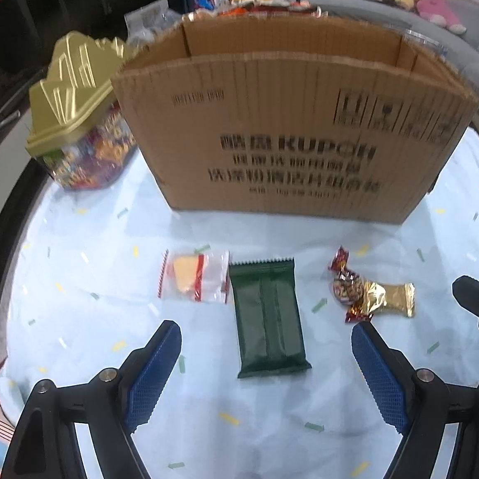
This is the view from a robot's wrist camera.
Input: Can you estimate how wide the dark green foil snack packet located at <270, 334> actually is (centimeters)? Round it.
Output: 5 centimeters
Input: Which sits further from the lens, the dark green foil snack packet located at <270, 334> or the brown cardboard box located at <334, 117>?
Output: the dark green foil snack packet
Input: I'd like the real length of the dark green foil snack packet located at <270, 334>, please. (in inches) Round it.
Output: 3 inches
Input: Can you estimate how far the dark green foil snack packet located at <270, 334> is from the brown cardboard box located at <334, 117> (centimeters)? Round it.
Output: 15 centimeters
